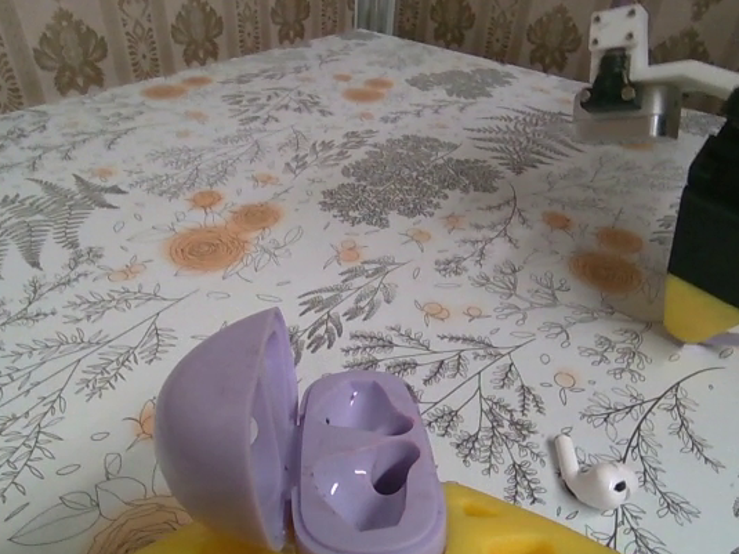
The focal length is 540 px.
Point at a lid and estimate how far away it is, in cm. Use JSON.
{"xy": [227, 401], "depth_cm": 6.5}
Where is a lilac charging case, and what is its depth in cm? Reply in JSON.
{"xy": [337, 467], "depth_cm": 7.8}
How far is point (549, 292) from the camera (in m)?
0.280
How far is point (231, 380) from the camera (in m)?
0.068
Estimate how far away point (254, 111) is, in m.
0.459
